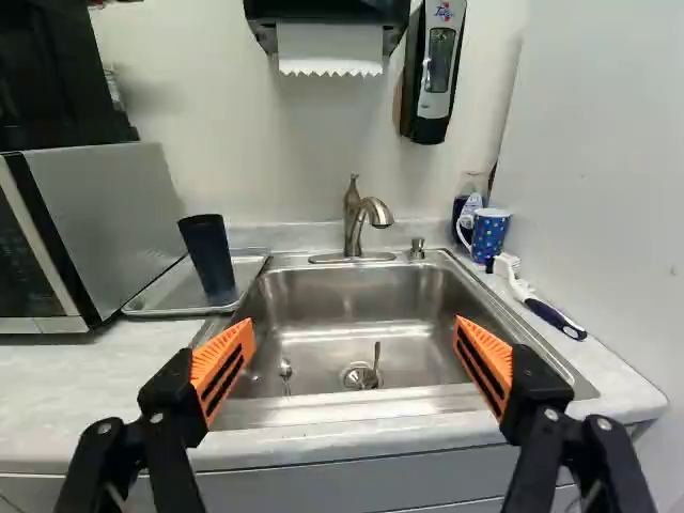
- How much more remote from the camera is pixel (434, 109) than pixel (249, 437)? Reply in plain English.
- That's about 30.8 cm.
- How much more remote from the camera is pixel (260, 61) than pixel (484, 314)? Reply in plain English.
- That's about 8.2 cm.
- How much more remote from the camera is pixel (514, 268) than pixel (531, 395)? Reply in plain English.
- That's about 52.7 cm.
- Less than 50 cm between the lens and pixel (459, 155)? Return a boolean.
- False
- If I drew a straight line from pixel (484, 314) to pixel (531, 395), how long would it be? Reply in plain English.
- Roughly 47.8 cm.
